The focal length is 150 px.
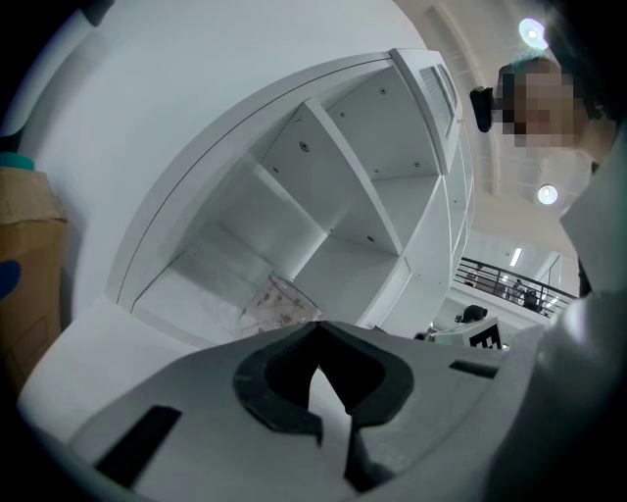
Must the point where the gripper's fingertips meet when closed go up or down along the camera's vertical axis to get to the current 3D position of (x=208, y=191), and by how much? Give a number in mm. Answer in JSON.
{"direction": "up", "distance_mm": 107}

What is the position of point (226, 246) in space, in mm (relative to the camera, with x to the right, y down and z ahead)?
(-210, -8, 322)

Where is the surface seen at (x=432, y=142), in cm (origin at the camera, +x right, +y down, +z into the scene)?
(26.1, -24.0, 23.4)

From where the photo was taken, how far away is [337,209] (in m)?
0.257

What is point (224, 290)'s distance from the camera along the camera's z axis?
23.8 centimetres

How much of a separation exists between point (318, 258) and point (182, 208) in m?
0.334

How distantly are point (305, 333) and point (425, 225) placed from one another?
58.5cm

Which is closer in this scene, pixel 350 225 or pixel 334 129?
pixel 334 129

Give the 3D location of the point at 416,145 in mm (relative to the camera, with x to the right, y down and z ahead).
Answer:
(234, -241, 259)

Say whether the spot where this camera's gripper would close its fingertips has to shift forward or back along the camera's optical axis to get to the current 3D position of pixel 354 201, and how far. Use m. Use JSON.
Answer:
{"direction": "forward", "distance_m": 0.092}

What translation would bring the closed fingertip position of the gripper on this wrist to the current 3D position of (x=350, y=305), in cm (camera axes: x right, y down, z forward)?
(5.5, 4.6, 14.4)

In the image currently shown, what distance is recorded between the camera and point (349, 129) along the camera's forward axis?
1.119 ft

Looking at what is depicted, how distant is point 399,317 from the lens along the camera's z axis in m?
0.785

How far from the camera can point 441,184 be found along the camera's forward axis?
1.008 ft

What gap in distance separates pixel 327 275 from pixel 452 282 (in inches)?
33.95

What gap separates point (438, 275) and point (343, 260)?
0.690 metres

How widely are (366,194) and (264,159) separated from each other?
224 millimetres

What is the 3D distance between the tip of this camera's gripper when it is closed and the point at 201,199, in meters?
0.149

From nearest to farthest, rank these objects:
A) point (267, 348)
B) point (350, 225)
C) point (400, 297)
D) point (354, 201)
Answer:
1. point (267, 348)
2. point (354, 201)
3. point (350, 225)
4. point (400, 297)

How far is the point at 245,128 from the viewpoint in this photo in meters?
0.090

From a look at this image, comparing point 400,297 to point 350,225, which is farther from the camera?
point 400,297

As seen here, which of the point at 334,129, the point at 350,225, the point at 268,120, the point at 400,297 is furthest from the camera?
the point at 400,297

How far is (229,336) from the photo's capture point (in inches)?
5.96

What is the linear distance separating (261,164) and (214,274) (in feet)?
0.830

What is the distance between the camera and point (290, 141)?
0.552 feet

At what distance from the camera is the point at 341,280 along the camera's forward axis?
0.300 meters
